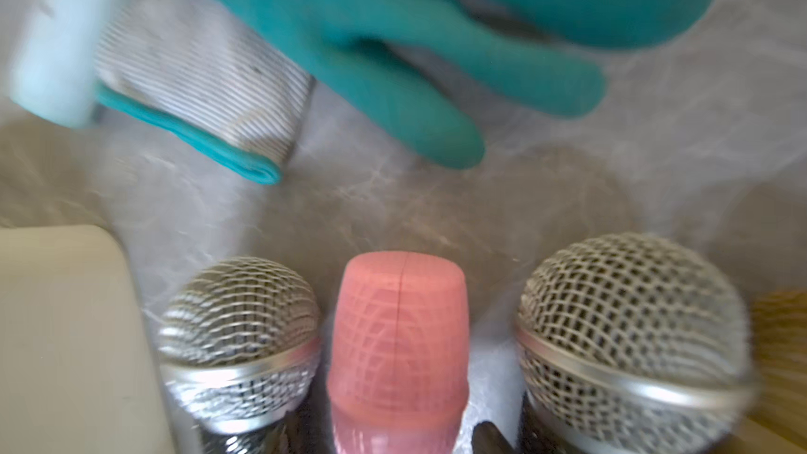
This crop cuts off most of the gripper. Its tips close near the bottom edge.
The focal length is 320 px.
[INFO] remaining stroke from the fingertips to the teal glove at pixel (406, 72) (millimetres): 50
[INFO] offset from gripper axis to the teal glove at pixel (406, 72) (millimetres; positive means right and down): 8, -92
